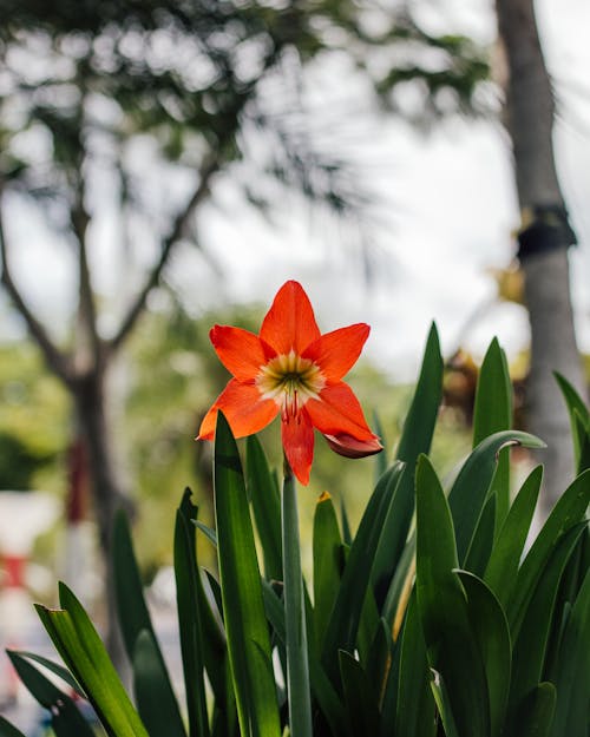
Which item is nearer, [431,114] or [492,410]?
[492,410]

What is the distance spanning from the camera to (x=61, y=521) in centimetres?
1367

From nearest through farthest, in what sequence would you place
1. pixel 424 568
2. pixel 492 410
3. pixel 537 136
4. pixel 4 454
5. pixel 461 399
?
pixel 424 568 < pixel 492 410 < pixel 537 136 < pixel 461 399 < pixel 4 454

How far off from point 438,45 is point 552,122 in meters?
2.35

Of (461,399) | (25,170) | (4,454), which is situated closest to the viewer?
(461,399)

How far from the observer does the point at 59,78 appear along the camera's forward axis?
3496 millimetres

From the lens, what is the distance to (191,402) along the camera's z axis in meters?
11.2

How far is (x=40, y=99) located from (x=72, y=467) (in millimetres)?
1809

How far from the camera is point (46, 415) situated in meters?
16.6

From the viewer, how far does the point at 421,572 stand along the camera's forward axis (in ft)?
1.97

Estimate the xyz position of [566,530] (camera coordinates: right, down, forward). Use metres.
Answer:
(0.19, 0.11, 0.65)

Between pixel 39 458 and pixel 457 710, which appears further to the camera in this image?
pixel 39 458

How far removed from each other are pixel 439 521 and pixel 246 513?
0.43ft

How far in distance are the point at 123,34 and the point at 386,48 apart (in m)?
1.13

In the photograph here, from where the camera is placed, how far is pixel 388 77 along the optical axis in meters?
3.83

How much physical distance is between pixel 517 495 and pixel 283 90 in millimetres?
2892

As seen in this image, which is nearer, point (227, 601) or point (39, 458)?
point (227, 601)

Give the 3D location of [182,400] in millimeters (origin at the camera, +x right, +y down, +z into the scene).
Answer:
(-1328, 375, 10992)

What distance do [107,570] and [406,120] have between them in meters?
2.24

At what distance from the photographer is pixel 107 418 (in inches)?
144

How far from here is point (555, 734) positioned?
69 centimetres

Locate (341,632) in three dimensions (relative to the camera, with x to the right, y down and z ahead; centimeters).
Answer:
(4, 20, 71)

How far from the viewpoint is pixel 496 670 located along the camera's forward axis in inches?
24.3
